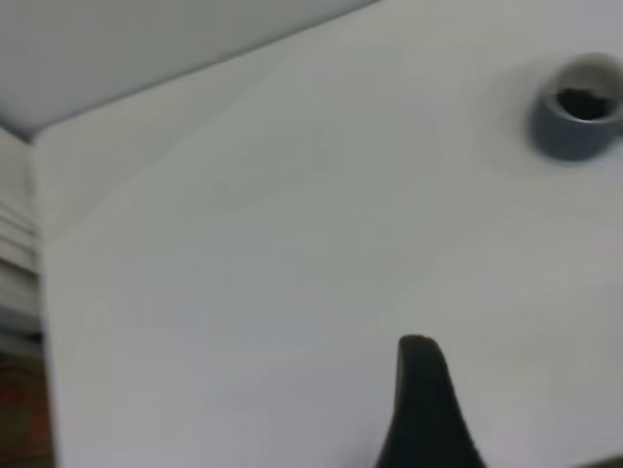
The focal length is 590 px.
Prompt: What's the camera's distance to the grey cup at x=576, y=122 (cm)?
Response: Approx. 57.2cm

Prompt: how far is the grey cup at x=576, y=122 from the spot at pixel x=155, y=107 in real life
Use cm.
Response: Approx. 50.4cm

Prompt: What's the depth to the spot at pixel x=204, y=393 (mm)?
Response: Approx. 649mm

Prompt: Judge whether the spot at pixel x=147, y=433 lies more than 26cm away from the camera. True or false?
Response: True

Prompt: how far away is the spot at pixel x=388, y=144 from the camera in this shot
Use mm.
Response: Approx. 694mm

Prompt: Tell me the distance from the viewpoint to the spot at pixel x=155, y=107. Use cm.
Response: Approx. 77.7cm

